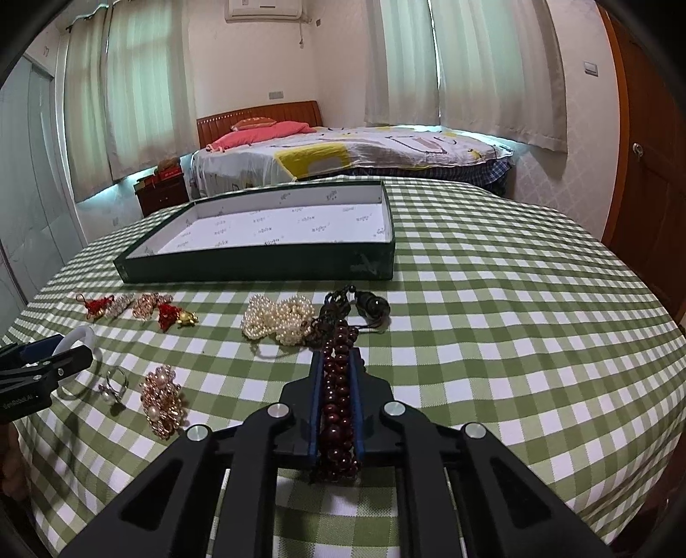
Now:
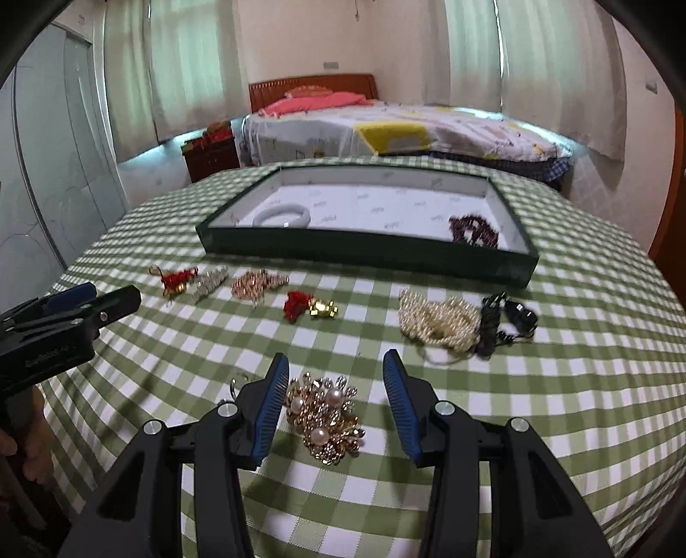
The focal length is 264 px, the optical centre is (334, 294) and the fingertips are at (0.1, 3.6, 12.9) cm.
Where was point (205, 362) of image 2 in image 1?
[103, 365]
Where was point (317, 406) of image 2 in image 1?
[153, 389]
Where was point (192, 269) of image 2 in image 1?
[110, 296]
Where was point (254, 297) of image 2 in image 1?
[145, 314]
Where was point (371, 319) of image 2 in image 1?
[222, 323]
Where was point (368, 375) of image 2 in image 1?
[205, 369]
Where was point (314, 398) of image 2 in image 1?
[151, 383]
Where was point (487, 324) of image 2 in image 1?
[323, 317]
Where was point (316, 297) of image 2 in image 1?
[187, 309]
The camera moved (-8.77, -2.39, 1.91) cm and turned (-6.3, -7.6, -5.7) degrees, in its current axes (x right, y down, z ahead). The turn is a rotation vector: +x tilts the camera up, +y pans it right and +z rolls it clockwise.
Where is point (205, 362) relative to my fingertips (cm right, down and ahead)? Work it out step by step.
In image 1: (103, 365)
Lens distortion: too large to triangulate
Depth ≈ 16.5 cm
Right of the camera ≈ -9.1 cm
Down from the camera ≈ 4.7 cm
Offset = (right, down, depth) - fingertips = (-9.1, 4.7, 16.5) - (0.1, 3.6, 12.9) = (-9.2, 1.1, 3.6) cm
Between the fingers? no
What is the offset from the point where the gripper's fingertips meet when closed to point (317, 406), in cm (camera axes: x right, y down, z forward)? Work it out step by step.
In image 1: (153, 389)
Lens distortion: too large to triangulate
Depth ≈ 12.3 cm
Right of the camera ≈ -0.9 cm
Down from the camera ≈ 5.6 cm
Offset = (right, down, depth) - fingertips = (-0.9, 5.6, 12.3) - (0.1, 3.6, 12.9) = (-1.0, 2.0, -0.6) cm
Between the fingers? maybe
